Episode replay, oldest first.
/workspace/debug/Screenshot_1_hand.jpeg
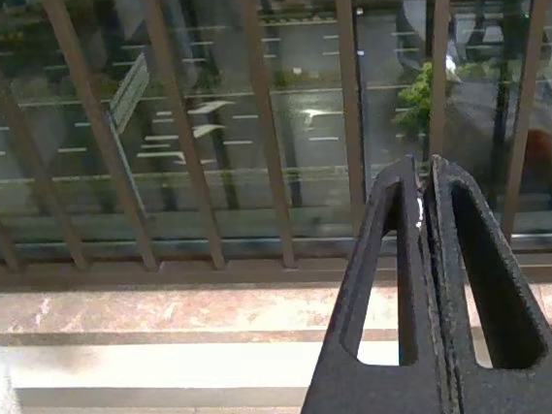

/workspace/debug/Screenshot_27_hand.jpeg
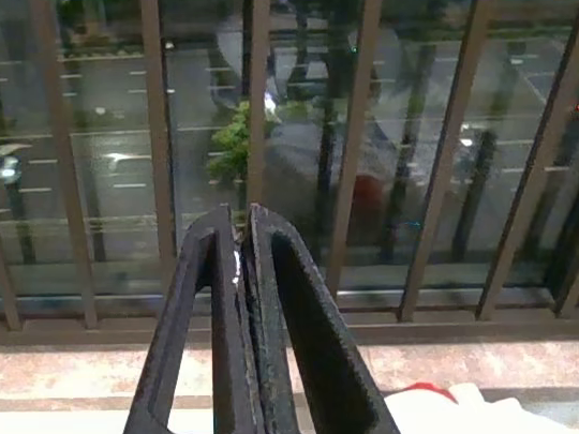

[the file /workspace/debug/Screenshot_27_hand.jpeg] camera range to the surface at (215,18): 840 mm.
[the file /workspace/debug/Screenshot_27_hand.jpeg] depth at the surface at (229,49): 867 mm.
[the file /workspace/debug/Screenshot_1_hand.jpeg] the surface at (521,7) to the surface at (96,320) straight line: 898 mm.
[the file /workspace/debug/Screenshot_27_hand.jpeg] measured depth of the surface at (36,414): 1138 mm.
